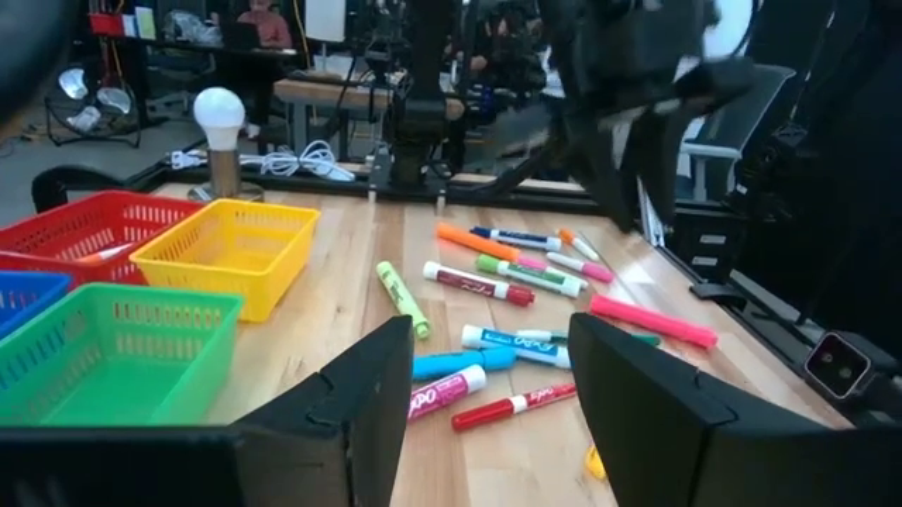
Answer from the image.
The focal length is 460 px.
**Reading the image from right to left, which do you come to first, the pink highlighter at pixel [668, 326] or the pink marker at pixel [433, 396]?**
the pink highlighter

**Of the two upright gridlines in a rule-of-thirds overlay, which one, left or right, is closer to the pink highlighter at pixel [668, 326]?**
right

